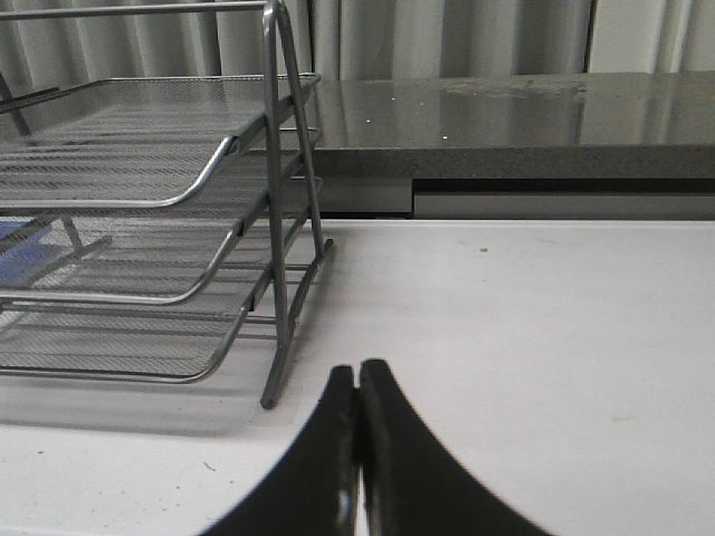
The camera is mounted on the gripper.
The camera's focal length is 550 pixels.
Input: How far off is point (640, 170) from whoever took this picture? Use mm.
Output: 631mm
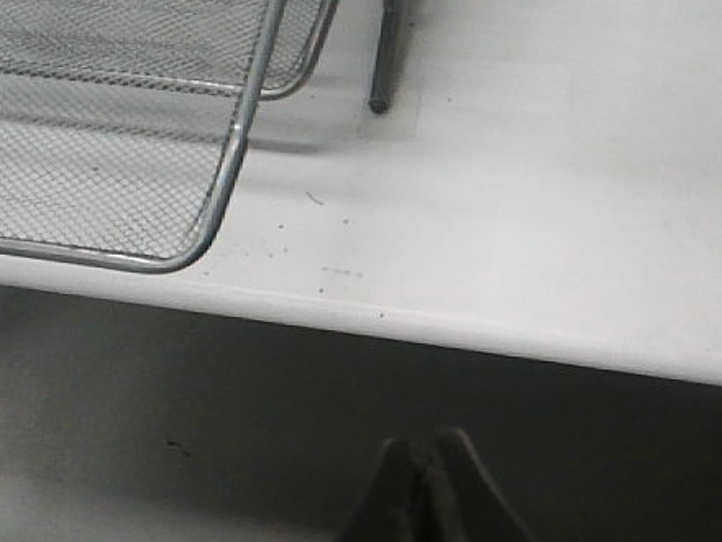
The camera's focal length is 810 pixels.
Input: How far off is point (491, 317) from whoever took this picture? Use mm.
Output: 369mm
